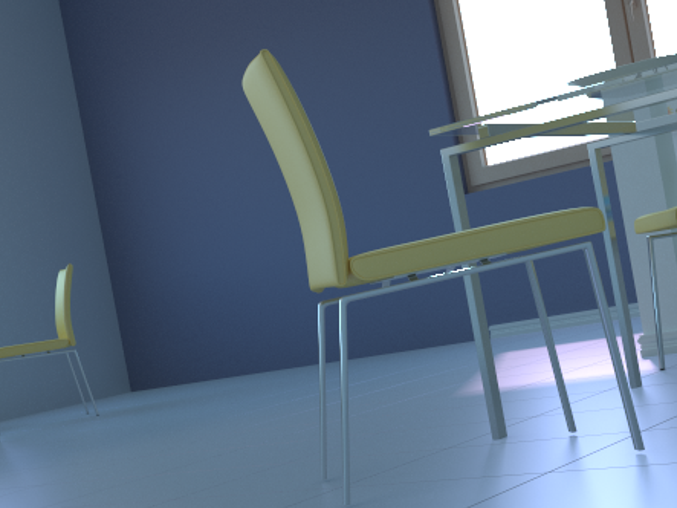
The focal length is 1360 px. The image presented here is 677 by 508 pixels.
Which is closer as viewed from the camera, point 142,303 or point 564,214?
point 564,214

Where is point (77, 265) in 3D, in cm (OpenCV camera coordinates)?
(-155, 7, 795)

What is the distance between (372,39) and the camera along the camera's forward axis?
6955 millimetres

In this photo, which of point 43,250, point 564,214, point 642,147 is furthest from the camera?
point 43,250

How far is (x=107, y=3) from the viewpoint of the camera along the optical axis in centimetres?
798

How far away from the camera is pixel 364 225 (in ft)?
23.2

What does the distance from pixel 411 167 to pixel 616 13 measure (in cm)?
124

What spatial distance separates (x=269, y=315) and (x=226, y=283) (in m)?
0.34

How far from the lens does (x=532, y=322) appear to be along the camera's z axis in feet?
21.5

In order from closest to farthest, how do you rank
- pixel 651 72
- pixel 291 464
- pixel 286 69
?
pixel 651 72 < pixel 291 464 < pixel 286 69

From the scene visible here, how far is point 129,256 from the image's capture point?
8044mm

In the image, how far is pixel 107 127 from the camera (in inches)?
317

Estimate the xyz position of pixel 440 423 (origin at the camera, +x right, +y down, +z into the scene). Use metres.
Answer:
(0.23, 0.38, 3.05)

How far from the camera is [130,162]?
26.2 feet

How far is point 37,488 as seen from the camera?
315 centimetres

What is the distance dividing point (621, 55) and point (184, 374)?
3.12 metres

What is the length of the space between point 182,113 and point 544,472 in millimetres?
5895

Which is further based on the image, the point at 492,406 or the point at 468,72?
the point at 468,72

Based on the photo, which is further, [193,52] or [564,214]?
[193,52]

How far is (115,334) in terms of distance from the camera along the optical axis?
319 inches

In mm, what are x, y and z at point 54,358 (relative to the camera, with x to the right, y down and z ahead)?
(-1634, 599, 7676)

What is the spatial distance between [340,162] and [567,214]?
16.7 ft

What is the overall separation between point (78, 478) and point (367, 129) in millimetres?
4027
